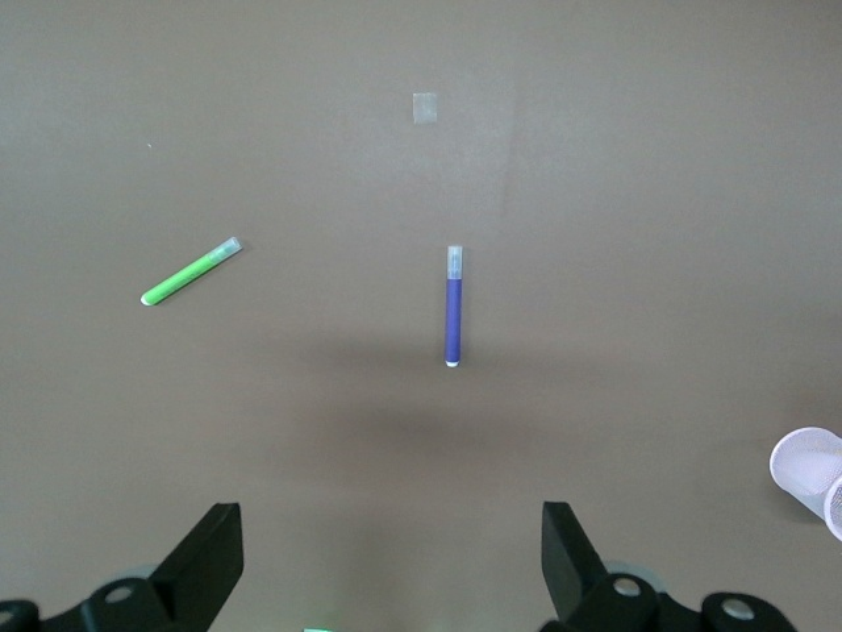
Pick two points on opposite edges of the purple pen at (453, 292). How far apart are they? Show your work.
Actual size ≈ 13.3 cm
Edge pixels: (451, 366), (455, 245)
Size in the image = √((455 − 451)² + (366 − 245)²) = 121 px
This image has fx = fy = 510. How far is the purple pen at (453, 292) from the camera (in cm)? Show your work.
Depth = focal length × actual size / size in the image = 510 × 13.3 / 121 = 56.1 cm
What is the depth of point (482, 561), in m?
0.612
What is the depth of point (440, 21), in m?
0.519
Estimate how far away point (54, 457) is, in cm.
63.4
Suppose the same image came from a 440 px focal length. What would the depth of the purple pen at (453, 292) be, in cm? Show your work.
Depth = focal length × actual size / size in the image = 440 × 13.3 / 121 = 48.4 cm
